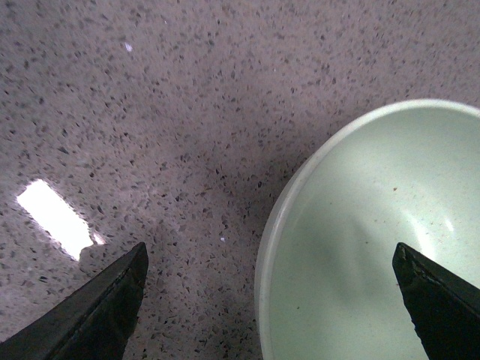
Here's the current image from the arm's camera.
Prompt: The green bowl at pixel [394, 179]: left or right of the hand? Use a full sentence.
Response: Compared with the jaws, the green bowl at pixel [394, 179] is off to the right.

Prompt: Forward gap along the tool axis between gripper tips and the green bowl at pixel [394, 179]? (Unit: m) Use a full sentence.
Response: The remaining forward travel before the fingers are even with the green bowl at pixel [394, 179] is 0.050 meters.

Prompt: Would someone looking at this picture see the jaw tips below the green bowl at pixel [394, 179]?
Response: Yes.

